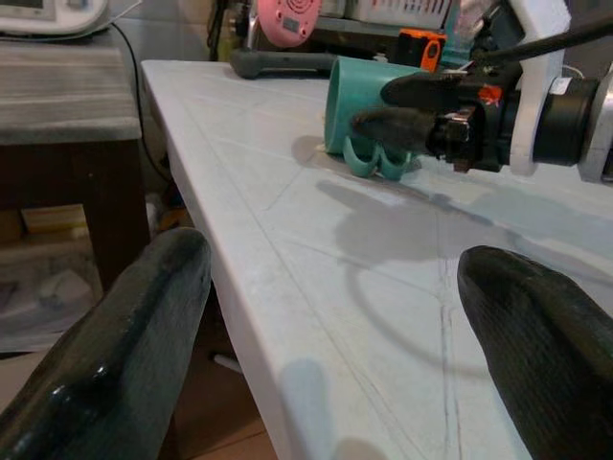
In this picture, how far from the camera is the surface at (177, 124)?
Answer: 0.381 metres.
I'm trying to figure out if the surface at (373, 222) or the surface at (113, 93) is closer to the camera. Which?
Answer: The surface at (373, 222).
What is the depth value of the mug? It may not be in the frame, in which case answer 'unknown'.
Answer: 0.303 metres.
